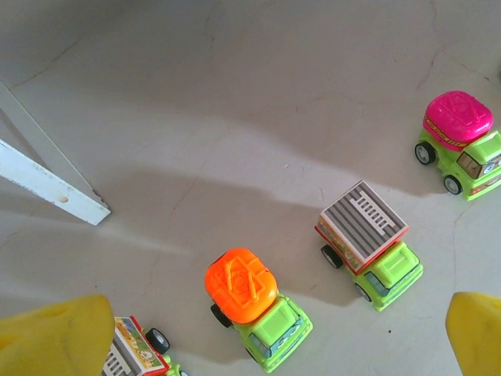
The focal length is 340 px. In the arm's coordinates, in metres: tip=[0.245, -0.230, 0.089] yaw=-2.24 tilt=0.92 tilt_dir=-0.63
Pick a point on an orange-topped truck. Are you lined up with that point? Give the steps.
Orange-topped truck: at (271, 323)
Going straight down, the gripper lands at: (286, 324)
Gap right in the image: about -0.006 m
Gap up in the image: about 0.001 m
Image right, in the arm's axes = (cos(yaw), sin(yaw)) = (cos(-2.24), sin(-2.24)) = (-0.620, -0.784)
Image up, in the arm's axes = (-sin(yaw), cos(yaw)) = (0.784, -0.620)
Move = gap right * image right + gap up * image up = -0.006 * (-0.620, -0.784) + 0.001 * (0.784, -0.620) = (0.005, 0.004) m
Goal = tip + move = (0.245, -0.230) + (0.005, 0.004) = (0.250, -0.226) m
Length of the move = sqrt(0.005^2 + 0.004^2) = 0.006 m
Lined up (within 0.02 m)? 0.006 < 0.02, so yes
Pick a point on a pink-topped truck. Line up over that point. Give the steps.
Pink-topped truck: at (472, 153)
Going straight down, the gripper lands at: (286, 324)
Gap right in the image: about 0.092 m
Gap up in the image: about 0.074 m
Image right, in the arm's axes = (cos(yaw), sin(yaw)) = (cos(-2.24), sin(-2.24)) = (-0.620, -0.784)
Image up, in the arm's axes = (-sin(yaw), cos(yaw)) = (0.784, -0.620)
Move = gap right * image right + gap up * image up = 0.092 * (-0.620, -0.784) + 0.074 * (0.784, -0.620) = (0.001, -0.118) m
Goal = tip + move = (0.245, -0.230) + (0.001, -0.118) = (0.246, -0.348) m
Length of the move = sqrt(0.001^2 + (-0.118)^2) = 0.118 m
Lined up already (within 0.02 m)? 0.118 >= 0.02, so no
